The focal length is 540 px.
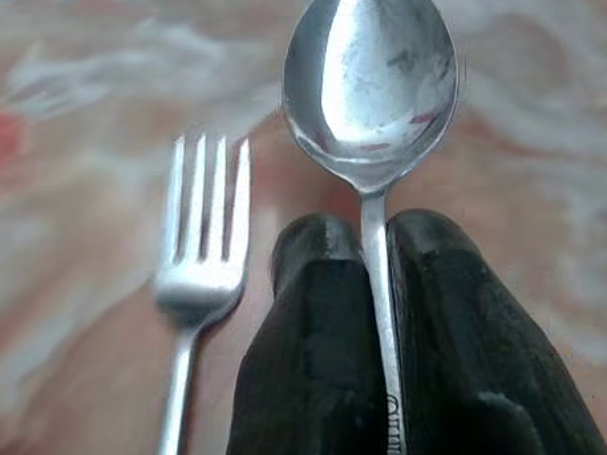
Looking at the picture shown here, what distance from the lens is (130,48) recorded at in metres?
0.206

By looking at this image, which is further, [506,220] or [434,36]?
[506,220]

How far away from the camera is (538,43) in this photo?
24.1 centimetres

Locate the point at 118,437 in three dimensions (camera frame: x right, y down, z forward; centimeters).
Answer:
(-3.9, 4.4, 11.1)

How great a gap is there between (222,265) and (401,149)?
54mm

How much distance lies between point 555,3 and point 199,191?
0.703ft

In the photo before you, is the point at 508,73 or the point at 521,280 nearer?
the point at 521,280

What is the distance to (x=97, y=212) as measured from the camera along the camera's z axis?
15.1cm

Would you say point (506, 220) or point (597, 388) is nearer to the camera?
point (597, 388)

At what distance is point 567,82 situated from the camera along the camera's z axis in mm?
222

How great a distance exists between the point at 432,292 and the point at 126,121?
0.137 meters

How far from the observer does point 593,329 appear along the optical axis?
144mm

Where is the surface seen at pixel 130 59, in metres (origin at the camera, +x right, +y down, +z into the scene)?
(-0.065, -0.063, 0.201)

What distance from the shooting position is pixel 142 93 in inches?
7.41

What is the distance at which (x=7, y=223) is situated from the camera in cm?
14.6

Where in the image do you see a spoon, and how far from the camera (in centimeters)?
(371, 64), 12.3 centimeters

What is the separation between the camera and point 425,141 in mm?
121

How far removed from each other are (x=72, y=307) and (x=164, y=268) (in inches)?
0.94
